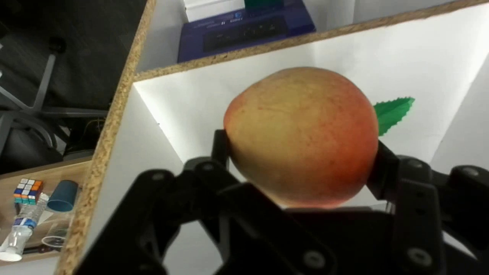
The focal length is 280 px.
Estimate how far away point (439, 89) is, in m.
0.223
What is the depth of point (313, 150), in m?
0.126
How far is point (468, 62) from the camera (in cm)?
20.4
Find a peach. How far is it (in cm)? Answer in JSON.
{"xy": [301, 126], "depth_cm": 12.8}
